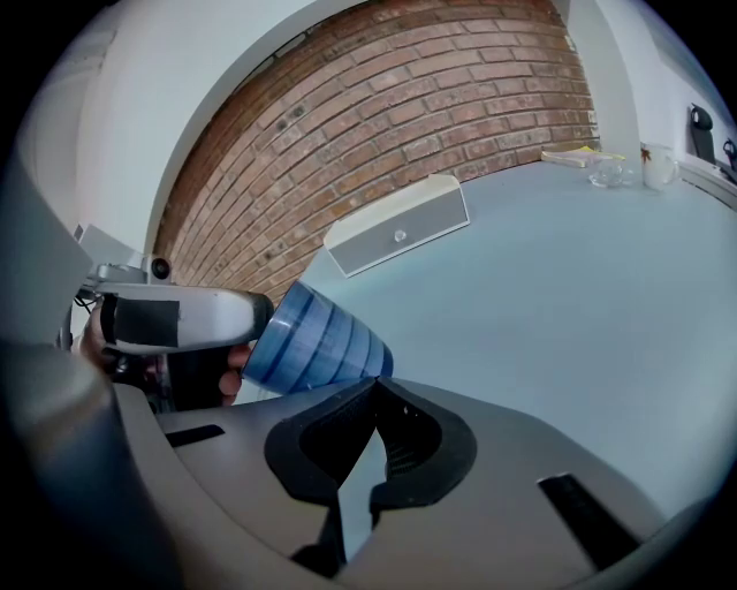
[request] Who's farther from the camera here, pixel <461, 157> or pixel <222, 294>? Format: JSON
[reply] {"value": "pixel <461, 157>"}
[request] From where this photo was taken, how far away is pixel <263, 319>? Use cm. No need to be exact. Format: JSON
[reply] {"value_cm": 7}
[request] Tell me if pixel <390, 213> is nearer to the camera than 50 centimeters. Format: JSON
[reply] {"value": true}
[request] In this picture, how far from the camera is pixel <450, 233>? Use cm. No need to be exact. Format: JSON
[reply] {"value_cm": 27}
